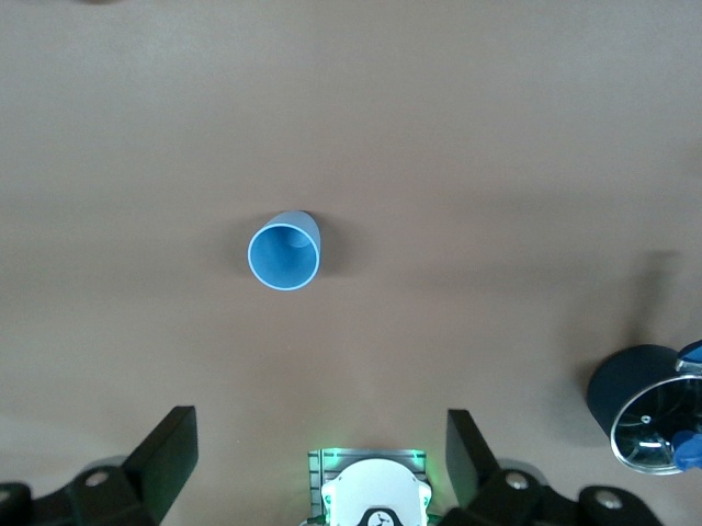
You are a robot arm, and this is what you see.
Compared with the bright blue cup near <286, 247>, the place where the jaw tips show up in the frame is lower.
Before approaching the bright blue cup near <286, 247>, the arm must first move 71 millimetres to the left and 38 millimetres up.
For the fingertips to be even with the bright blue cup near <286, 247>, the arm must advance 390 millimetres.
